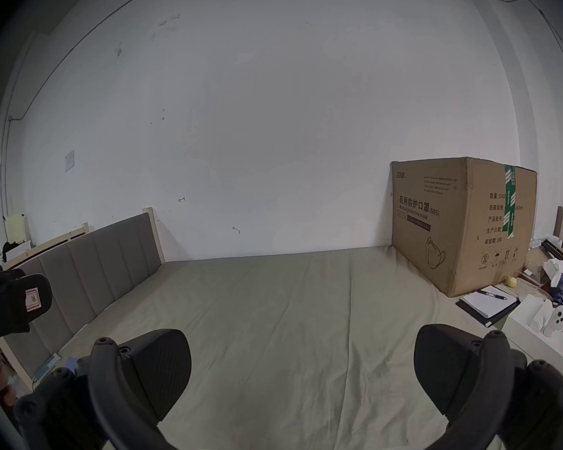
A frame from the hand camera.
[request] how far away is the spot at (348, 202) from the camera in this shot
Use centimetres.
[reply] 108.9 cm
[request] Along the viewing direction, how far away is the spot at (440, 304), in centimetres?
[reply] 50.4 cm
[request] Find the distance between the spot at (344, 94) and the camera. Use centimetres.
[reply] 93.4 cm
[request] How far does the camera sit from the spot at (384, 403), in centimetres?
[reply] 26.0 cm
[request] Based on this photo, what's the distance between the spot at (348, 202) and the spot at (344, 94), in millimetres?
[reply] 624 mm
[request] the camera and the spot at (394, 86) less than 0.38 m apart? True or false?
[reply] false
